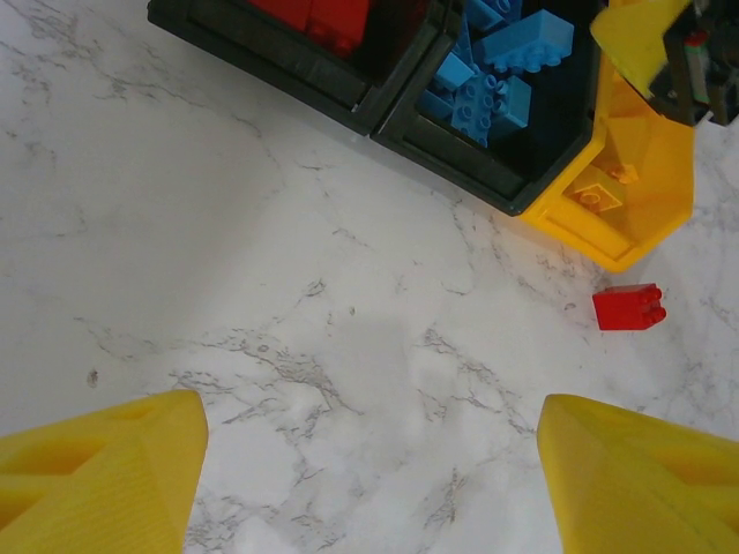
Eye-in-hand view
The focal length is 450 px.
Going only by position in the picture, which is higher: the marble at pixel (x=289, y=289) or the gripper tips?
the marble at pixel (x=289, y=289)

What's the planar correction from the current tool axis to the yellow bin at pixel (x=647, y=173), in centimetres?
21.7 cm to the right, 3.3 cm down

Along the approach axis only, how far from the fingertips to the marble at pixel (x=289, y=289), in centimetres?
14.5 cm

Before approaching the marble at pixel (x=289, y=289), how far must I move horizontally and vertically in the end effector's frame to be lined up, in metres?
0.047 m to the left, 0.058 m down

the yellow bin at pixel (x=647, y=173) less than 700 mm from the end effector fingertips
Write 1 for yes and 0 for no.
1

